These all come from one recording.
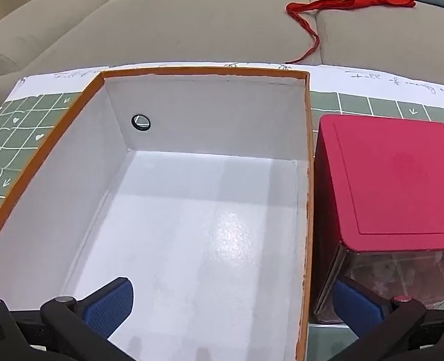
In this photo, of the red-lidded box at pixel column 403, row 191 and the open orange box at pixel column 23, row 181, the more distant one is the open orange box.
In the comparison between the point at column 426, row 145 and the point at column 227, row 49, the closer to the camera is the point at column 426, row 145.
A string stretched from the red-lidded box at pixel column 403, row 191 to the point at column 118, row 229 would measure 10.0 inches.
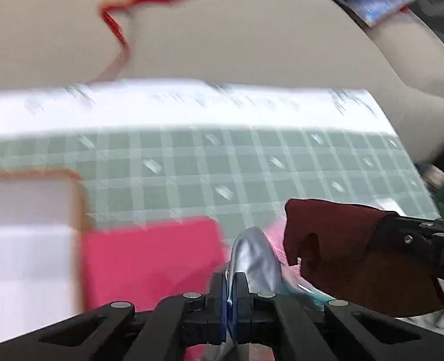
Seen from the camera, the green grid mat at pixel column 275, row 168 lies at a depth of 19.0 inches.
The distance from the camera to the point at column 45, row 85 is 19.4 inches.
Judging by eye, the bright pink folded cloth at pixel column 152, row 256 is 9.9 inches from the camera.
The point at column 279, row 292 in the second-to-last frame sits 10.1 inches from the camera.
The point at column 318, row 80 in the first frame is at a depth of 18.8 inches.
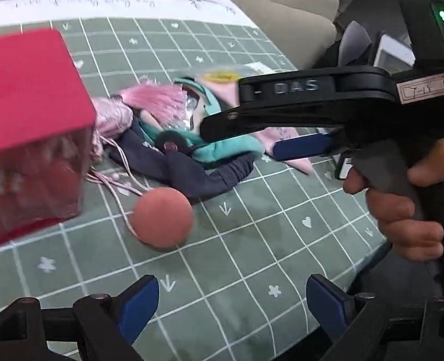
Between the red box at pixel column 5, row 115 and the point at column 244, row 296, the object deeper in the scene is the point at column 244, row 296.
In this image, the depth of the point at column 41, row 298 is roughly 8.4 inches.
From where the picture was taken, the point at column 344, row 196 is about 17.0 inches away.
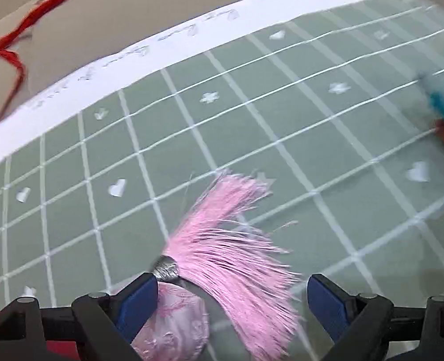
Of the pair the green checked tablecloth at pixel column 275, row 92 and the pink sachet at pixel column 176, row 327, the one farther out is the green checked tablecloth.
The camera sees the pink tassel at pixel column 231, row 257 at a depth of 7.1 inches.
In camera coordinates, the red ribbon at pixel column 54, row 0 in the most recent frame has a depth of 20.0 inches.
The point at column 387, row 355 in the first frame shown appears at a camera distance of 2.4 inches.
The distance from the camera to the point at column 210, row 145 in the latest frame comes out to 9.2 inches.
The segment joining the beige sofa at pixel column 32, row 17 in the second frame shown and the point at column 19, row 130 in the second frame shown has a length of 14.0 inches.
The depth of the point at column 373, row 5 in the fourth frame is 12.1 inches.
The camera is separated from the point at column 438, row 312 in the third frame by 2.8 inches.
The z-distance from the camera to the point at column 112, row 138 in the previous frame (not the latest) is 12.1 inches.
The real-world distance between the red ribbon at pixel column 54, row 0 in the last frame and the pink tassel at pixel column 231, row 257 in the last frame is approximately 23.9 inches.
